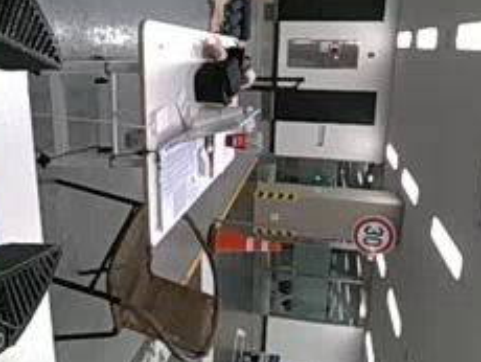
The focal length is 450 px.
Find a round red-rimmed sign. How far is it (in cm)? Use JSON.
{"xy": [375, 233], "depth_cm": 493.5}
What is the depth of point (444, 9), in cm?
619.0
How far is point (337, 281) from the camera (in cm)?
971.0
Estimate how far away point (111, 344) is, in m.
2.753
